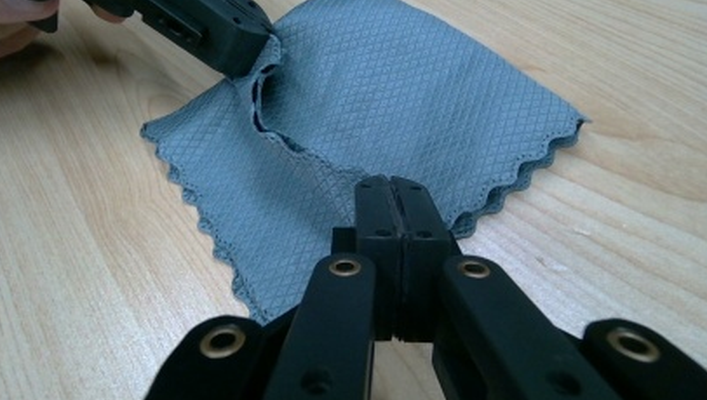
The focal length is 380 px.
The cloth seen at (x=397, y=93) closer than the spot at (x=424, y=211)?
No.

Between the spot at (x=455, y=200) and the spot at (x=267, y=47), which is further from where the shot was taken?
The spot at (x=267, y=47).

which of the spot at (x=655, y=320) and the spot at (x=643, y=113) does the camera see from farther away
The spot at (x=643, y=113).

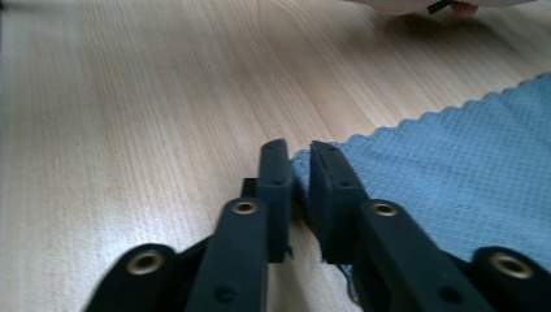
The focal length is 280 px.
The cloth seen at (x=455, y=163) closer than the spot at (x=89, y=277)?
No.

Between the spot at (x=169, y=27) and the spot at (x=516, y=133), which is further from where the shot was taken?
The spot at (x=169, y=27).

which of the spot at (x=510, y=154) and the spot at (x=220, y=261) does the camera see from farther away
The spot at (x=510, y=154).

